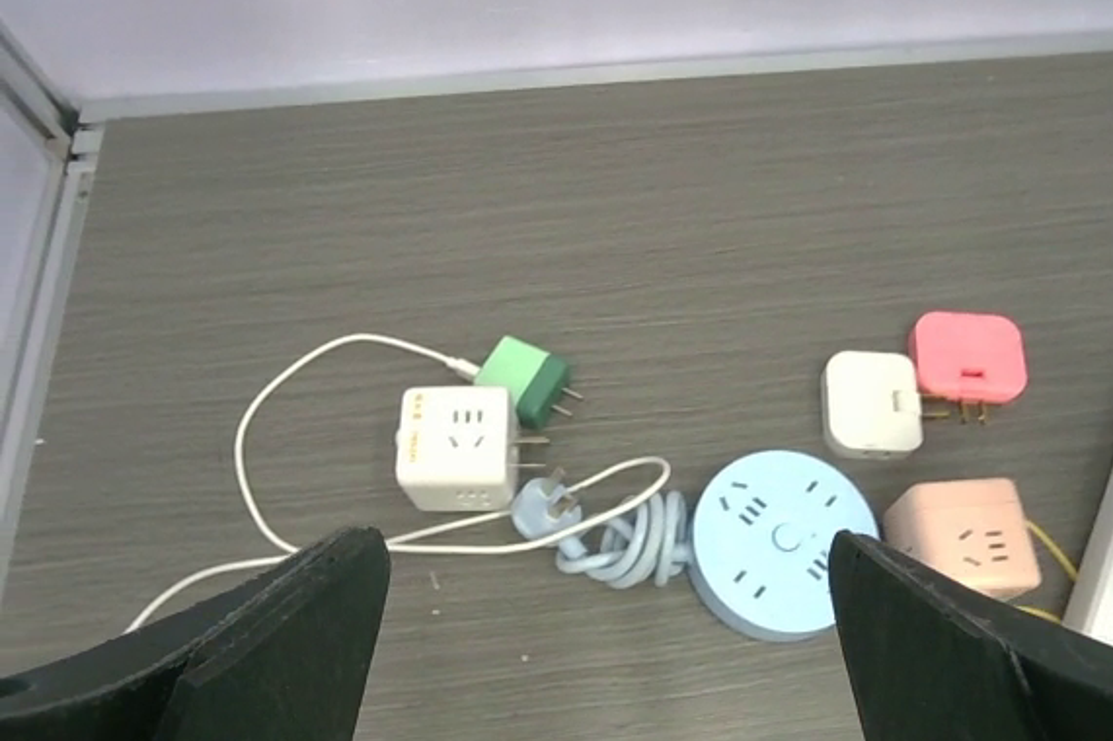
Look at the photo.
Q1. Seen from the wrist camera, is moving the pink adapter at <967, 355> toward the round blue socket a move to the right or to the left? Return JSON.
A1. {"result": "left"}

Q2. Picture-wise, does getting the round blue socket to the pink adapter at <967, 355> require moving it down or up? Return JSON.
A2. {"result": "up"}

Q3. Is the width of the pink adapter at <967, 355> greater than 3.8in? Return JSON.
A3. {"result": false}

